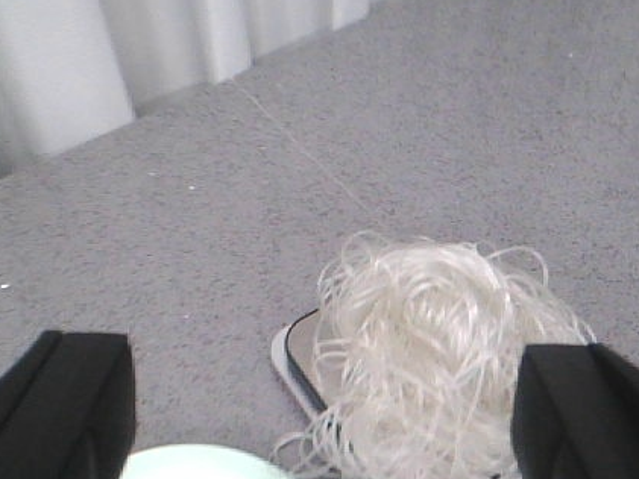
camera range to the vermicelli at 434,378 ... 0.384 m
point 286,290 depth estimate ... 0.532 m
point 96,158 camera depth ... 0.630 m
point 456,350 or point 521,138 farther away ... point 521,138
distant one of point 32,234, point 568,82 ... point 568,82
point 620,140 z-depth ... 0.625 m
